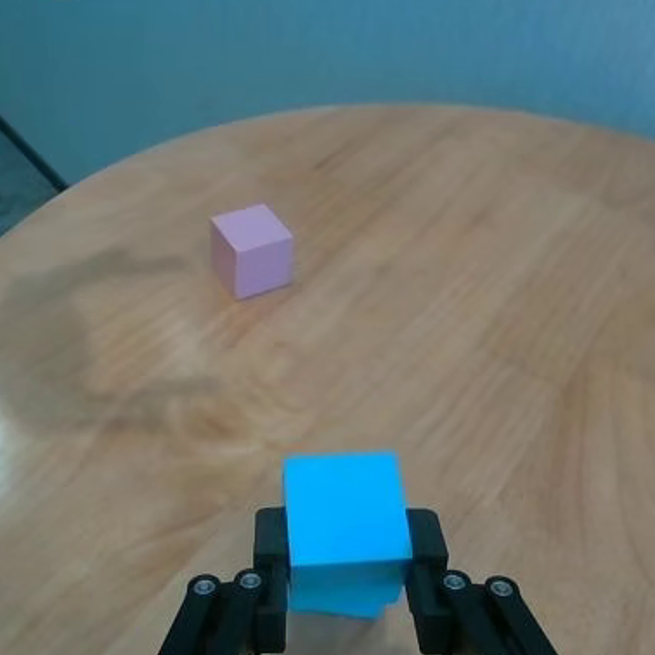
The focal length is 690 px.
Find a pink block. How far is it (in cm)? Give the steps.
Pixel: (253, 243)
Endpoints: (242, 211), (263, 291)
Apparent span = sqrt((263 - 242)**2 + (291 - 211)**2) = 83 px
Physical span ~ 4.0 cm
Distance = focal length * physical span / apparent span = 690 * 4.0 / 83 = 33.3 cm
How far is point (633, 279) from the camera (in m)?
0.368
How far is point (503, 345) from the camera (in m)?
0.326
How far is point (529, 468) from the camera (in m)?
0.277
